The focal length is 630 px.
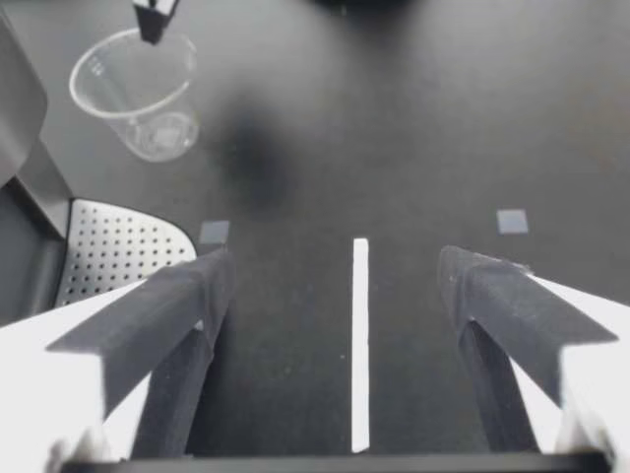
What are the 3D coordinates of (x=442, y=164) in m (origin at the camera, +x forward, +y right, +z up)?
(0.463, 0.079, 0.051)

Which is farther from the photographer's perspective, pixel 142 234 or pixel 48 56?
pixel 48 56

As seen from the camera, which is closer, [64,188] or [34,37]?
[64,188]

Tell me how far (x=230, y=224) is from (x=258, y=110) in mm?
110

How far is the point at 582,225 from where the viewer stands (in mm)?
424

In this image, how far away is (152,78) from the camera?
503 millimetres

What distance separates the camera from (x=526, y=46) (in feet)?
1.708

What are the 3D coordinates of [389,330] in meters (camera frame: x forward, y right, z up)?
(0.396, 0.034, -0.061)

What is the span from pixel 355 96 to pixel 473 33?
0.395 feet

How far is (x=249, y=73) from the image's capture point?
0.534m

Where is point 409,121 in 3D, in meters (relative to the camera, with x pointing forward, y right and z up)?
(0.488, 0.058, 0.087)

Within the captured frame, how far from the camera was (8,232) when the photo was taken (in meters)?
0.372

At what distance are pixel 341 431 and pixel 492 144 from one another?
0.238m

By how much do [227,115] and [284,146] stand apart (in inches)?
2.39

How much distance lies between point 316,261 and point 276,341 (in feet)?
0.205

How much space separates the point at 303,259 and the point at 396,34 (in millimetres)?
233

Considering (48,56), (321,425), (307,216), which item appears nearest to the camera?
(321,425)

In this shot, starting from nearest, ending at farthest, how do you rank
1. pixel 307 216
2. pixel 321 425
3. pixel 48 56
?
1. pixel 321 425
2. pixel 307 216
3. pixel 48 56

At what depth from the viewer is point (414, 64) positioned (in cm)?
52.2

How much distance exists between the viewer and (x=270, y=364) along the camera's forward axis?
1.284 feet

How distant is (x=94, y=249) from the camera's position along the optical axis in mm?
419

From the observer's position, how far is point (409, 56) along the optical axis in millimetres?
527

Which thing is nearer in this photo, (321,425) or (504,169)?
(321,425)
